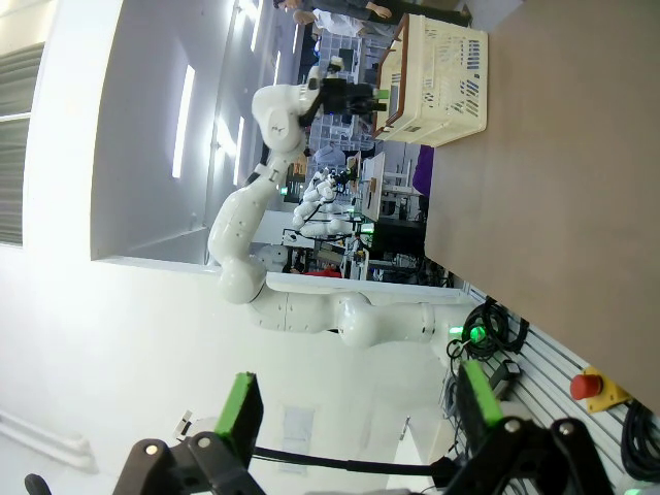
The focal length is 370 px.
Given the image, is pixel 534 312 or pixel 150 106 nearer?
pixel 534 312

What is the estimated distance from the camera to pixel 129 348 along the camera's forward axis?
2017mm

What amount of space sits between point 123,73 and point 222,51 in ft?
6.89

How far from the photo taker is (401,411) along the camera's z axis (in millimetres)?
2070

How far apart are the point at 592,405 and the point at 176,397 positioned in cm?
222.9

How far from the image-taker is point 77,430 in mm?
2150

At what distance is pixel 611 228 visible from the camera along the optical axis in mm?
364

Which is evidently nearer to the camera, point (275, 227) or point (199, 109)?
point (199, 109)

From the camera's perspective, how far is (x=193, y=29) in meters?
2.82

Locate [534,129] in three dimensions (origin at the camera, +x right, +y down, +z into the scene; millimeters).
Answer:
(359, -216, 549)

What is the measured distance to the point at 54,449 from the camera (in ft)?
7.20

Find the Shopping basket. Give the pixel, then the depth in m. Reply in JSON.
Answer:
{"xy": [438, 72], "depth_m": 0.721}

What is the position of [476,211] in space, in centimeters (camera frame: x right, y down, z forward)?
(33.7, -9.5, 78.8)

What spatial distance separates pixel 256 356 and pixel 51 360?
1585mm

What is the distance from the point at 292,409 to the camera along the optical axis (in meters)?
2.07

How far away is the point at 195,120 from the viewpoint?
3.39 metres

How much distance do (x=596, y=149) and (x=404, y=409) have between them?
6.549ft

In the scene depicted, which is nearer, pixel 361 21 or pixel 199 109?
pixel 361 21
